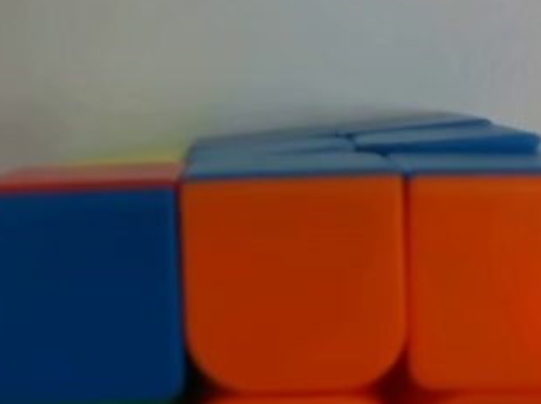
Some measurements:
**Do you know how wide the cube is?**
~0.7 in

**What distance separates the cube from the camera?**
~3.3 in

